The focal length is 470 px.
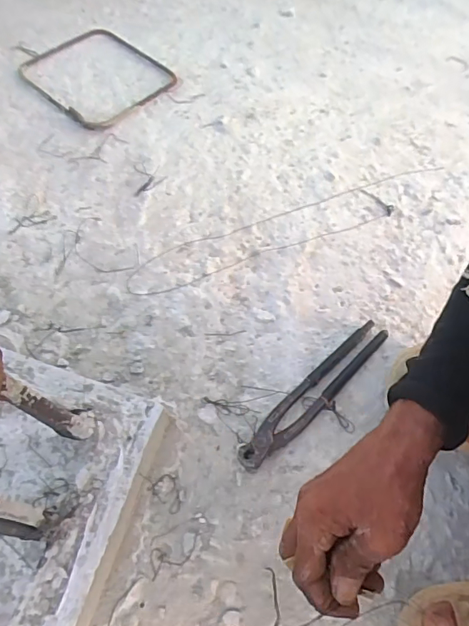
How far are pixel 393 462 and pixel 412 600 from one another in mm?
202

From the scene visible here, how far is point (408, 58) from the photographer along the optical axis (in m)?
0.804

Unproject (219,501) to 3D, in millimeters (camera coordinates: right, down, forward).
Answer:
(-15, 191, 474)

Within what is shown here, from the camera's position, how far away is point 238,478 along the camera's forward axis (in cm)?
48.6

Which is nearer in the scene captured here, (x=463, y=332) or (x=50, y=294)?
(x=463, y=332)

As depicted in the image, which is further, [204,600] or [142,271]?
[142,271]

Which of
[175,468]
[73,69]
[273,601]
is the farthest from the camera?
[73,69]

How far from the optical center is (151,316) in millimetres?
577

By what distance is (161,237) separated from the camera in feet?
2.069

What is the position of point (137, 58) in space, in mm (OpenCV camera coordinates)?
(-173, -456, 838)

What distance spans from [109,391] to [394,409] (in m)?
0.275

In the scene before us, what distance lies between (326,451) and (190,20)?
81.2cm

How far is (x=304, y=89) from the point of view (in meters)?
0.761

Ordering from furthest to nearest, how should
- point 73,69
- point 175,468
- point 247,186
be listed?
point 73,69, point 247,186, point 175,468

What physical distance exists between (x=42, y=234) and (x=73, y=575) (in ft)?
1.424

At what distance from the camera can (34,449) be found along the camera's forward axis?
44.3 centimetres

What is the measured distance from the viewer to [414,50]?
0.812 meters

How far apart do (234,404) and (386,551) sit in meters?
0.244

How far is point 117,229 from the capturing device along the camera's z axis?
0.644 meters

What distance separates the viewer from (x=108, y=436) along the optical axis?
1.459 feet

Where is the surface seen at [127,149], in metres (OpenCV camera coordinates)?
(-0.165, -0.251, 0.718)

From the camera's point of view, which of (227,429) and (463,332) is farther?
(227,429)

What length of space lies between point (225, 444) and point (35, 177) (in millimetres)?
491
